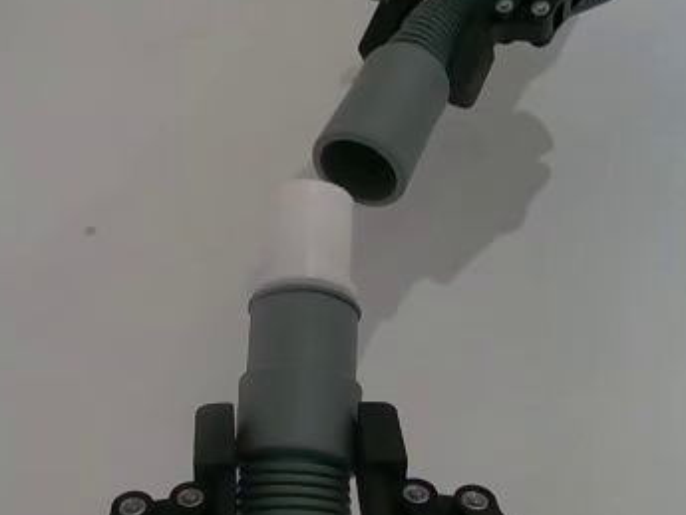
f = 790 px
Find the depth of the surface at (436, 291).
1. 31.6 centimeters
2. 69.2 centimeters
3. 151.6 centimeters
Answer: 1
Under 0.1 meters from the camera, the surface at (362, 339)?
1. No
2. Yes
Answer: 1
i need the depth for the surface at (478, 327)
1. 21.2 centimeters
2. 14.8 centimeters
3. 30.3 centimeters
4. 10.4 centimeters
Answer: 3
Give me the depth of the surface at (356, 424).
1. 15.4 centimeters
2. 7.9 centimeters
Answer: 1
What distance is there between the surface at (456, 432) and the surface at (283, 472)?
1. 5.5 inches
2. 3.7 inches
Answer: 1
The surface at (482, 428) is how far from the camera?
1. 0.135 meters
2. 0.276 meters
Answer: 2
